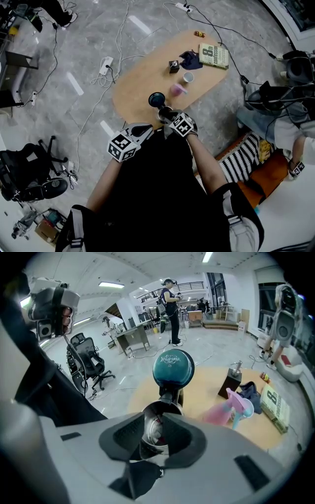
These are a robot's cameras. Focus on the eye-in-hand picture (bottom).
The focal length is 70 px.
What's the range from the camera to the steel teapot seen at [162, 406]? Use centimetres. 15.7 cm
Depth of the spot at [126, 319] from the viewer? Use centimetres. 360.9 cm
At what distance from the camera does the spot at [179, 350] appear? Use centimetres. 14.3 cm
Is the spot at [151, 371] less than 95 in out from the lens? yes
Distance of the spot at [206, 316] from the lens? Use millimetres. 2747 mm
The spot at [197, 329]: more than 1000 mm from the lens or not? yes
